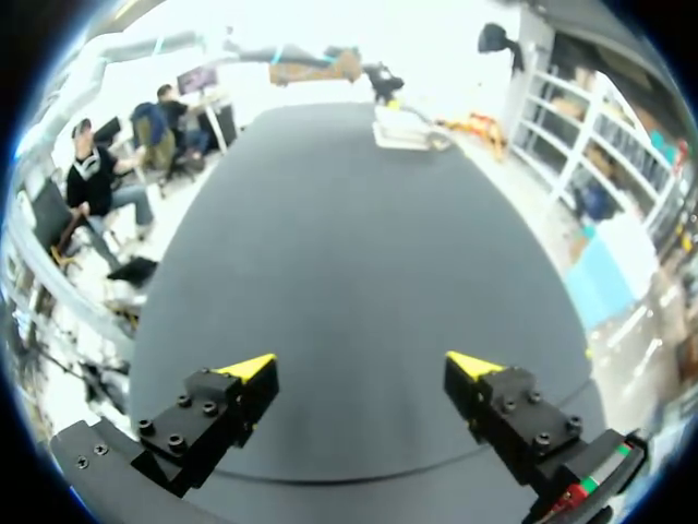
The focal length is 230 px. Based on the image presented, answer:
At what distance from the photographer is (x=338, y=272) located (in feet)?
0.95

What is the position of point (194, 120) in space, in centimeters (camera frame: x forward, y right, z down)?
(167.1, -184.0, -168.4)

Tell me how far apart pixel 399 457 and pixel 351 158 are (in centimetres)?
53.0

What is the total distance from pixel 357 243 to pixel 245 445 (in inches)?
11.25

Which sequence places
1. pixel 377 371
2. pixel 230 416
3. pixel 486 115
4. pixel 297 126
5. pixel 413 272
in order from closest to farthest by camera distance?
pixel 230 416 < pixel 377 371 < pixel 413 272 < pixel 297 126 < pixel 486 115

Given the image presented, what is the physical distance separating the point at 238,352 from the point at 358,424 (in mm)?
148

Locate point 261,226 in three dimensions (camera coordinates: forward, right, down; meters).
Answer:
(0.334, -0.154, -0.071)

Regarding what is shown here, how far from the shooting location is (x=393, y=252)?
0.32 m

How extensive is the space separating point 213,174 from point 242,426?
572 millimetres

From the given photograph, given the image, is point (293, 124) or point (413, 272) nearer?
point (413, 272)

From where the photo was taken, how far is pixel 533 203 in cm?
186.8

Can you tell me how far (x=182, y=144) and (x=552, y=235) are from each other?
12.261 ft

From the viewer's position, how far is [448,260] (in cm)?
31.4

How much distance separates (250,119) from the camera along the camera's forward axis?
2.18 metres

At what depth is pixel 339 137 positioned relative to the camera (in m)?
0.56

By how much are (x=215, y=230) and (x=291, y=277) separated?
0.581 feet

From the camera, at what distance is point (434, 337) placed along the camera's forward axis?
0.24 meters

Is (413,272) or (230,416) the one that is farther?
(413,272)

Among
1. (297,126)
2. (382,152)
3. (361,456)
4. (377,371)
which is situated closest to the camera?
(361,456)

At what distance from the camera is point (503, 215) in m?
0.39

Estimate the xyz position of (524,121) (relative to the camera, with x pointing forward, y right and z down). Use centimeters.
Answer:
(221.5, 239.6, -219.5)

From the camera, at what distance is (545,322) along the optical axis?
0.26 metres

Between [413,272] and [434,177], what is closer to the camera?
[413,272]
